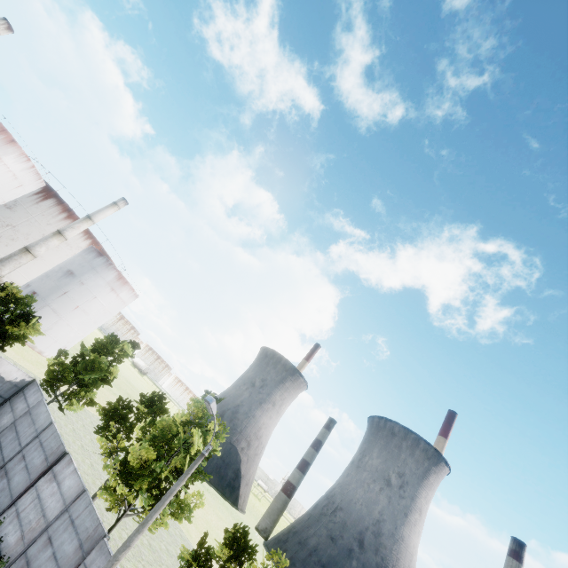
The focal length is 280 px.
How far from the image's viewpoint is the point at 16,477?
609 inches

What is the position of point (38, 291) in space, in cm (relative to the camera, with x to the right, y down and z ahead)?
(-4002, 123, 4631)

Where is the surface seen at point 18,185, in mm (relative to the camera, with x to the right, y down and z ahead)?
(-37642, -13888, 40219)

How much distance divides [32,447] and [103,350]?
823 centimetres

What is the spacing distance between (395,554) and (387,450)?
20.9 m

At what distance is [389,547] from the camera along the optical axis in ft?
209

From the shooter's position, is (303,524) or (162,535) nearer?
(162,535)

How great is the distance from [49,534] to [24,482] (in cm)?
387

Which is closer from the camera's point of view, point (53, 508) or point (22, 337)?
point (53, 508)

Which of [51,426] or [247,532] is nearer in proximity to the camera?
[247,532]

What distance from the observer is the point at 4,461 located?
1642 cm

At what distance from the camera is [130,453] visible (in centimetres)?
1426

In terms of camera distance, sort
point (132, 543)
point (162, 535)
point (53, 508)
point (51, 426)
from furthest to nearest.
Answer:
point (162, 535)
point (51, 426)
point (53, 508)
point (132, 543)

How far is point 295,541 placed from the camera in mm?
66250

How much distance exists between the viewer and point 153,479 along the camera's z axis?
14.4m

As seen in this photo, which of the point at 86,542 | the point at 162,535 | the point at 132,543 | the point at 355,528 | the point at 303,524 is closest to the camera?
the point at 132,543

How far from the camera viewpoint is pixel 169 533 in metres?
29.9

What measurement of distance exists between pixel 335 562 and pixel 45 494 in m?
70.8

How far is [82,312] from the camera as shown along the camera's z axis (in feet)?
160

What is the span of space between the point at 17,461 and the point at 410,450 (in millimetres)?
84950

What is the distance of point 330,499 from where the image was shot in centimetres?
7394

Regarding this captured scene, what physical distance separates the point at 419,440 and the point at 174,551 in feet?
231

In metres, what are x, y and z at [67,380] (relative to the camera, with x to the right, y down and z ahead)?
(-18.52, 8.22, 24.23)
